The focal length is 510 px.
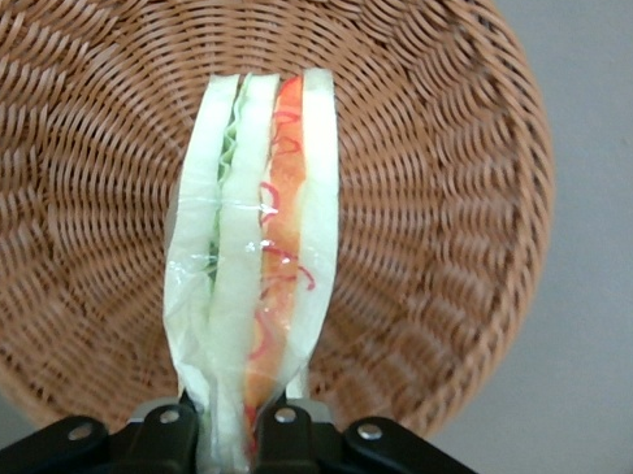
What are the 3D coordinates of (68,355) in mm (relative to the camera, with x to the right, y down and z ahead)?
(-133, 63, 263)

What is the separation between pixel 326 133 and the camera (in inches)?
6.56

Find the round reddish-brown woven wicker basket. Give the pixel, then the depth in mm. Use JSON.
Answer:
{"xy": [31, 157], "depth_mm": 257}

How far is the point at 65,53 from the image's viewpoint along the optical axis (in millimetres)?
241

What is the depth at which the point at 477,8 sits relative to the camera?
0.696 ft

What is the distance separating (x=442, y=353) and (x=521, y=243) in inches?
2.68

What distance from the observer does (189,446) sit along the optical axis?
10.8 centimetres

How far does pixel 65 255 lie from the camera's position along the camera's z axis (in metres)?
0.271

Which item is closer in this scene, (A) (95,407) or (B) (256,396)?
(B) (256,396)

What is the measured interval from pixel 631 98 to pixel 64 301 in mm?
332

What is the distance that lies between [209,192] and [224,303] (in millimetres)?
36

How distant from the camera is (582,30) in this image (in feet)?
0.902

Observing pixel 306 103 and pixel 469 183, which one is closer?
pixel 306 103

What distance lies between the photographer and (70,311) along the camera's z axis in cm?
27.4

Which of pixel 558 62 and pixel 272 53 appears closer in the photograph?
pixel 272 53

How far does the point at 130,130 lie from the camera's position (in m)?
0.259

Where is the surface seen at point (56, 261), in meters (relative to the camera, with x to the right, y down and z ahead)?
(-0.145, 0.014, 0.272)

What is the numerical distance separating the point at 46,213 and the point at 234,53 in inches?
5.30
